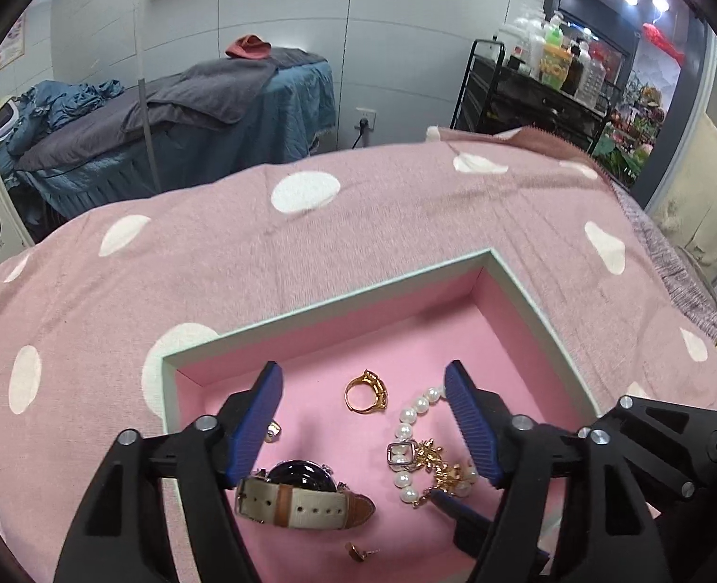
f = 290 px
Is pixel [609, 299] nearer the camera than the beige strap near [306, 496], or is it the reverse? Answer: the beige strap near [306, 496]
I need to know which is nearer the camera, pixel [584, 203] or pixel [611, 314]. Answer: pixel [611, 314]
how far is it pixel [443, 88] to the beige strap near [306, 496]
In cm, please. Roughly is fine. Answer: approx. 128 cm
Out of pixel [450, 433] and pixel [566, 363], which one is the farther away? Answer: pixel [450, 433]
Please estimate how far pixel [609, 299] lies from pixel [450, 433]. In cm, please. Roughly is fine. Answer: approx. 19 cm
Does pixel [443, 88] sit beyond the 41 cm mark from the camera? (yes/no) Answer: yes
